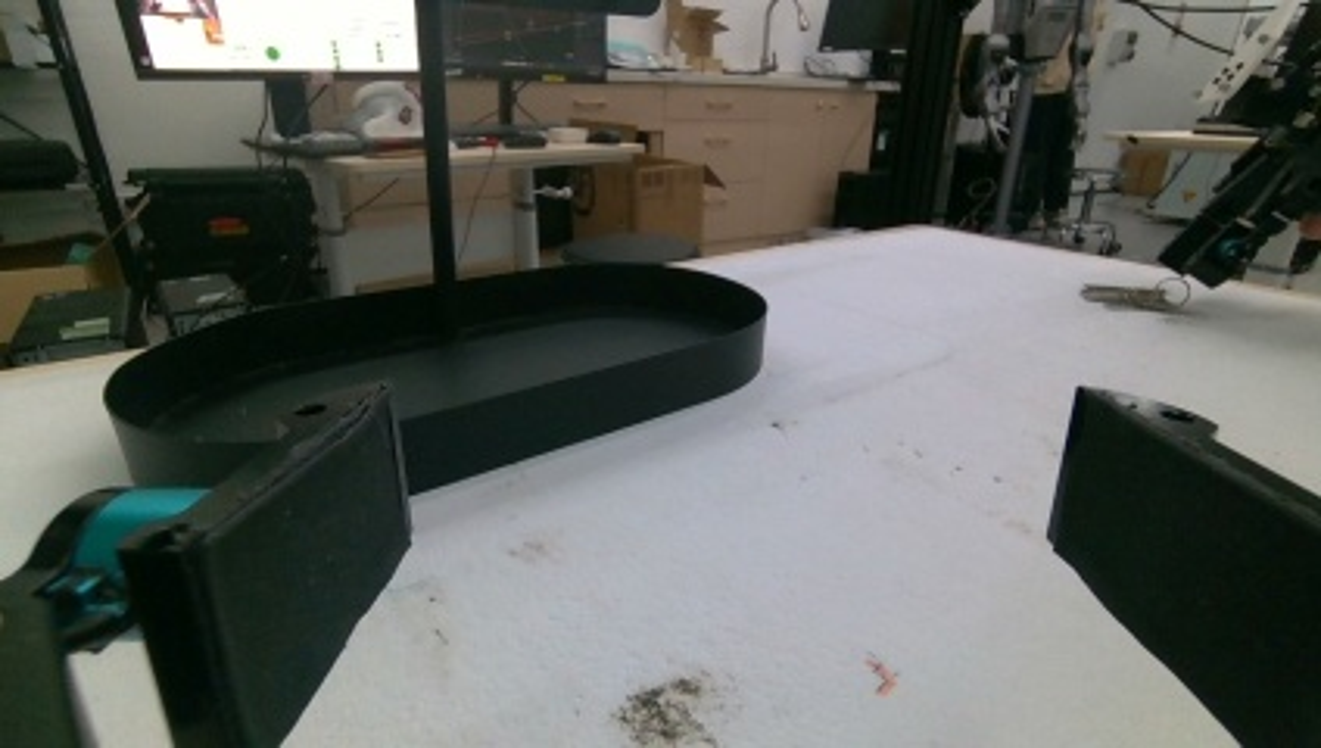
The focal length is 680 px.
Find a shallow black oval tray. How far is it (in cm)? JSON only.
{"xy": [593, 347], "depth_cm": 38.7}
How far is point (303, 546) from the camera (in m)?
0.066
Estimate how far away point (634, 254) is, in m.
1.432
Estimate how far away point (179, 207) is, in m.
2.190
